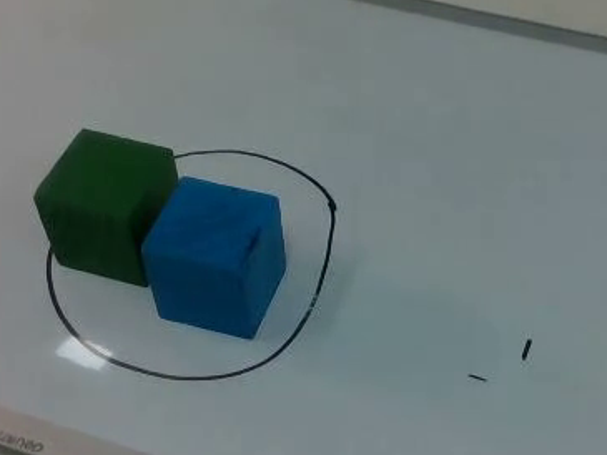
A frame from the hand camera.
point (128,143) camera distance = 51.1 centimetres
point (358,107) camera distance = 60.6 centimetres
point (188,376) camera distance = 46.9 centimetres
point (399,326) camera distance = 48.6 centimetres
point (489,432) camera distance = 44.0 centimetres
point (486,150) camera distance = 57.5 centimetres
